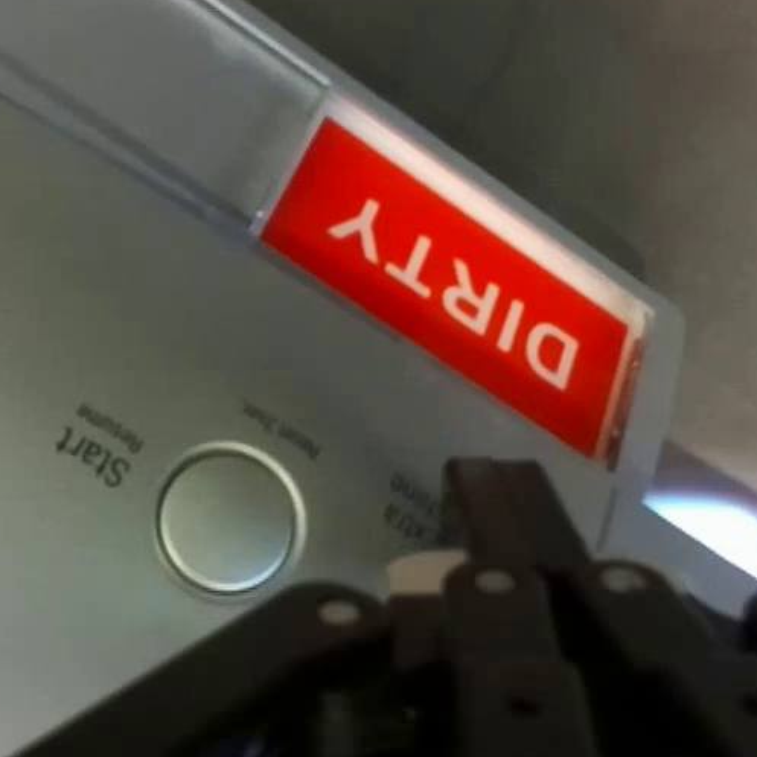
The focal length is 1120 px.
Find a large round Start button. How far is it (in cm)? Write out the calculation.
Location: (227, 509)
Edge pixels: (176, 571), (276, 471)
Apparent size = sqrt((276 - 176)**2 + (571 - 471)**2) = 141 px
Real size ~ 2.1 cm
Depth = focal length * real size / apparent size = 1120 * 2.1 / 141 = 16.7 cm
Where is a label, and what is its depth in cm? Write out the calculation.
Location: (363, 224)
Edge pixels: (292, 176), (622, 401)
Apparent size = sqrt((622 - 292)**2 + (401 - 176)**2) = 399 px
Real size ~ 7.7 cm
Depth = focal length * real size / apparent size = 1120 * 7.7 / 399 = 21.6 cm
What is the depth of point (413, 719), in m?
0.124
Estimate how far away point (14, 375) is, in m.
0.160
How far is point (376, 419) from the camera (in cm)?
18.0
